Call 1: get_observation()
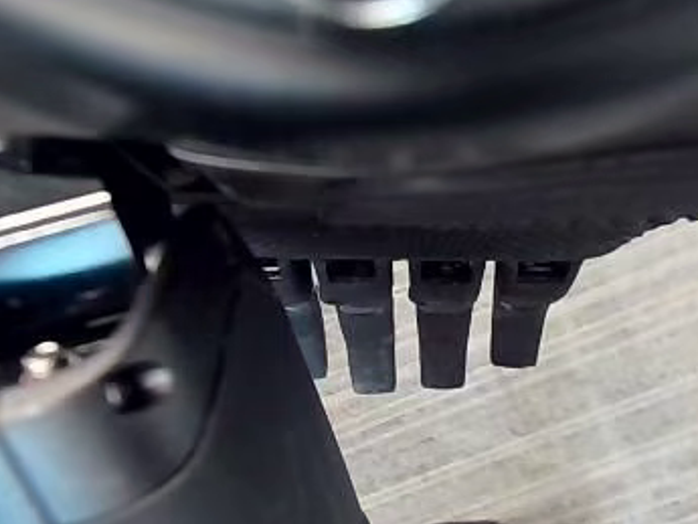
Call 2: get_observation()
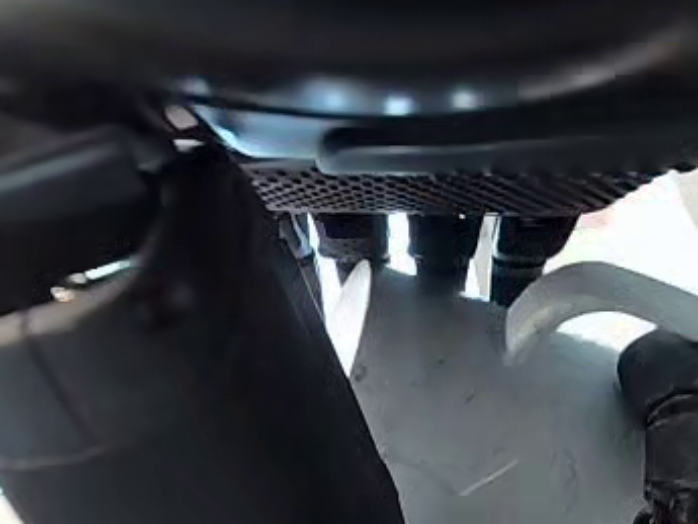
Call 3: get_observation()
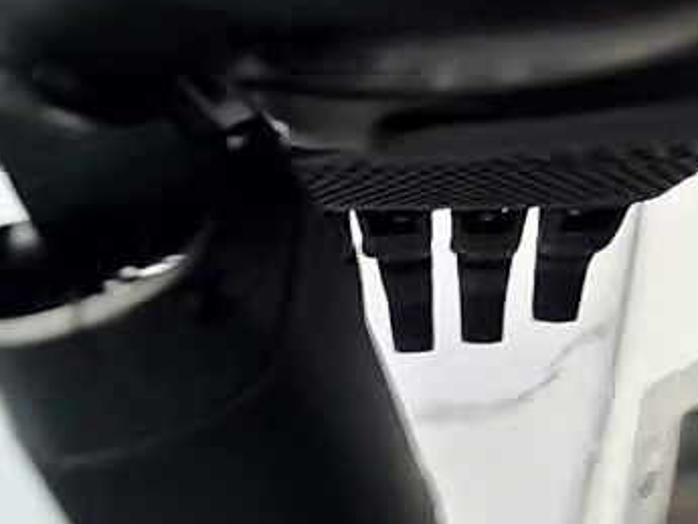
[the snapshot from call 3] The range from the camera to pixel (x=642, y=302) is 0.48 m.
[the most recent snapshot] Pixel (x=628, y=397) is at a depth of 0.46 m.
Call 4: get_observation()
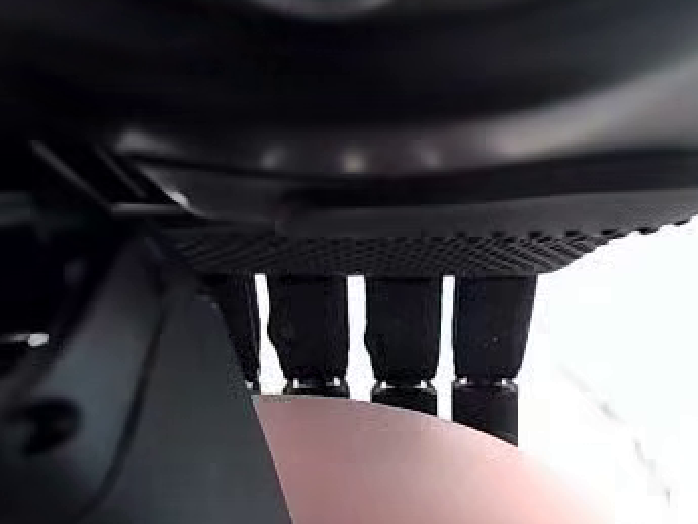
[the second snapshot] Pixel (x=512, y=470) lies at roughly 0.10 m from the camera.
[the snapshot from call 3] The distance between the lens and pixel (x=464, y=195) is 0.08 m.
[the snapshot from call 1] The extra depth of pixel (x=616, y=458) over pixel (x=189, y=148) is 0.44 m.
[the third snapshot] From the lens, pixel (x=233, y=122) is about 0.06 m away.
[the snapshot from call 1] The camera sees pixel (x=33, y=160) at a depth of 0.06 m.
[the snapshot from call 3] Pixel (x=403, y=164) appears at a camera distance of 0.06 m.
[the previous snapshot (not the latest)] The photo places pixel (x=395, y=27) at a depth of 0.05 m.
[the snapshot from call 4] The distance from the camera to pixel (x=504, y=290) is 0.11 m.
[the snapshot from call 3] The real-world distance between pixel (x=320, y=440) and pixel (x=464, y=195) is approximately 0.04 m.
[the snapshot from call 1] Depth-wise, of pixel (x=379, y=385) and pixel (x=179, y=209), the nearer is pixel (x=179, y=209).
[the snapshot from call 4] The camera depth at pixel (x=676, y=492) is 0.39 m.
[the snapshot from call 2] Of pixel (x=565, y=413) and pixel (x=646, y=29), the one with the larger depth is pixel (x=565, y=413).
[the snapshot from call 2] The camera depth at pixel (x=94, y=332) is 0.06 m.
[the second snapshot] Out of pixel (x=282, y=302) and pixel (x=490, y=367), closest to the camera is pixel (x=282, y=302).
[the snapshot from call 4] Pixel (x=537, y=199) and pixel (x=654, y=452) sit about 0.42 m from each other.
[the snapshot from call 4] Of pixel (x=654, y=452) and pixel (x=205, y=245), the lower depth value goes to pixel (x=205, y=245).
